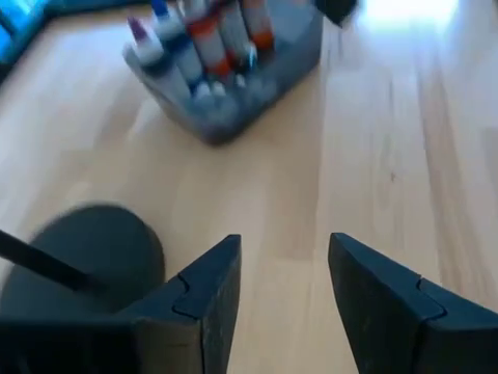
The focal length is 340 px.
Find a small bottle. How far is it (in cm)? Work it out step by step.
Location: (156, 62)
Edge pixels: (143, 71), (166, 53)
Size in the image = √((166 − 143)² + (71 − 53)²) = 29 px
Actual size ≈ 3.0 cm
Distance = focal length × actual size / size in the image = 340 × 3.0 / 29 = 35.2 cm
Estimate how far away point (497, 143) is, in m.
0.304
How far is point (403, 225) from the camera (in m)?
0.282
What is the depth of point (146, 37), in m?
0.337
